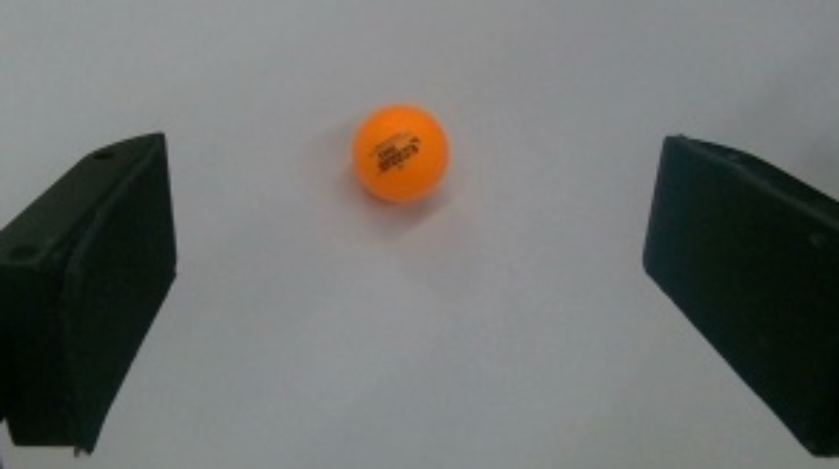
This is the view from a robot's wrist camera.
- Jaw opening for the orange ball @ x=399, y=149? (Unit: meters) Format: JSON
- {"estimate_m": 0.037}
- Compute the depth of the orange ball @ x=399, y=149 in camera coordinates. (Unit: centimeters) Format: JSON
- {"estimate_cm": 24.1}
